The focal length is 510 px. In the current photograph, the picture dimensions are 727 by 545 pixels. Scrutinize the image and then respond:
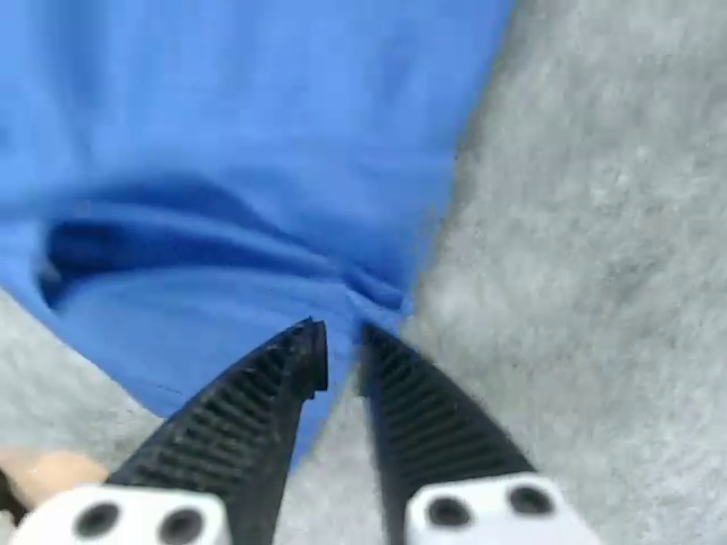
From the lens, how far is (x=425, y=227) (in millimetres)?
147

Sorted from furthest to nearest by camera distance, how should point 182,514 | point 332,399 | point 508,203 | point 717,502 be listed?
point 717,502
point 332,399
point 508,203
point 182,514

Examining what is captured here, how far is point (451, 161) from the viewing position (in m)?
0.14

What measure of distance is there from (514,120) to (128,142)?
10.0cm

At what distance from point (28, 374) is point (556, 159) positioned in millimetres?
174

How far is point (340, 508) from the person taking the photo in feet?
0.63

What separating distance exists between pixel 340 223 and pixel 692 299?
4.47 inches

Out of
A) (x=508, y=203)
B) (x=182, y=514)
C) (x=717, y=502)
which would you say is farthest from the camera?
(x=717, y=502)

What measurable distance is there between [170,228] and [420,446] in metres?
0.09

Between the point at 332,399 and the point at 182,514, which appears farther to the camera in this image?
the point at 332,399

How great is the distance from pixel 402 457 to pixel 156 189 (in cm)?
9.2

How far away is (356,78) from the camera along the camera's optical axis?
0.417ft

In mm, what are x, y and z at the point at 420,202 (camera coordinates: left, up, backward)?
(-17, 17, -140)

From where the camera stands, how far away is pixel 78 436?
177 millimetres

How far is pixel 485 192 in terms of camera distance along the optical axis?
5.76 inches

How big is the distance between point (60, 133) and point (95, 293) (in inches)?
1.72

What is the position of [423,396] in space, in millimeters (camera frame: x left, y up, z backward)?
(-13, -26, -103)

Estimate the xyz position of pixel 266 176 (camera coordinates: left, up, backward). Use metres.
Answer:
(0.024, 0.023, -0.135)

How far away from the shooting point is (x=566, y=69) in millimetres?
133

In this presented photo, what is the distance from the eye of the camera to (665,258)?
0.511ft

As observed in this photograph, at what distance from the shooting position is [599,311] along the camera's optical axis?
163 millimetres

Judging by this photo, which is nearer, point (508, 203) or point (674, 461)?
point (508, 203)
